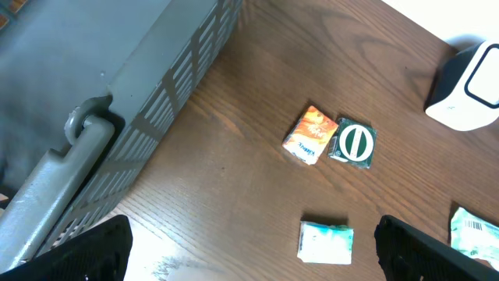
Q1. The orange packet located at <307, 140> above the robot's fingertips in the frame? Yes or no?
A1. Yes

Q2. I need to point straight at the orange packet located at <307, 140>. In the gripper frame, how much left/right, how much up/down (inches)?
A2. Right 3.2 inches, down 3.5 inches

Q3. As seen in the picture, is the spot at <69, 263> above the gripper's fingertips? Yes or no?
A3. No

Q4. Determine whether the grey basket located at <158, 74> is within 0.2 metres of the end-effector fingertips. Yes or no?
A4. Yes

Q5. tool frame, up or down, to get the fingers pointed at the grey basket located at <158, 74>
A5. Up

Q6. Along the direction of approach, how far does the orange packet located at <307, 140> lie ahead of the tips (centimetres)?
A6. Approximately 26.2 centimetres

